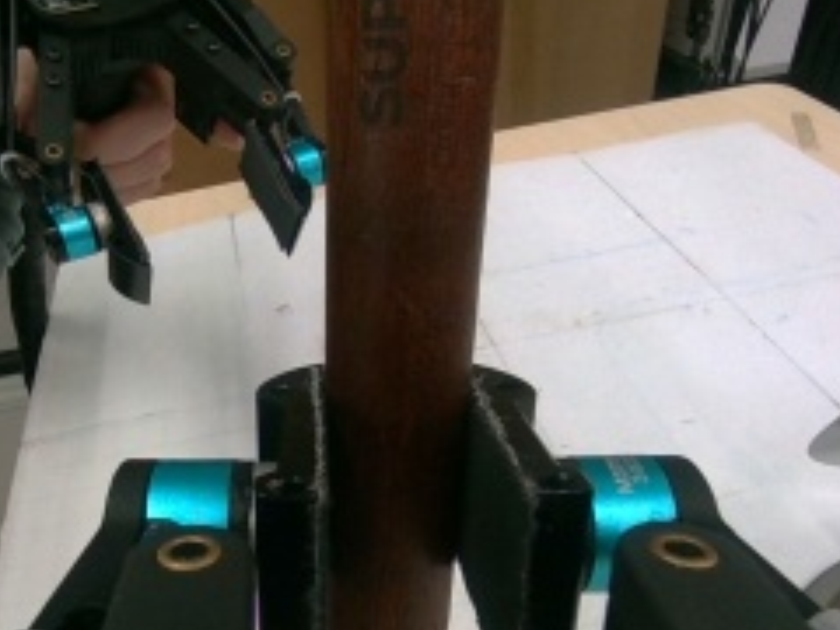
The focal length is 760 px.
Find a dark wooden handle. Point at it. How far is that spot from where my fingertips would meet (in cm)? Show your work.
Where the fingertips would meet: pixel (373, 444), depth: about 11.2 cm
Dark wooden handle: pixel (411, 85), depth: about 7.5 cm
Ahead = object depth - fingertip depth = 7.5 - 11.2 = -3.7 cm
Right of the fingertips: about 0.1 cm
Down from the fingertips: about -3.8 cm
Distance = sqrt(ahead^2 + right^2 + down^2) = sqrt((-3.7)^2 + 0.1^2 + (-3.8)^2) = 5.3 cm
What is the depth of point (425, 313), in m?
0.084
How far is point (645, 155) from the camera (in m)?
0.530
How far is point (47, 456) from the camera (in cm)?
37.6
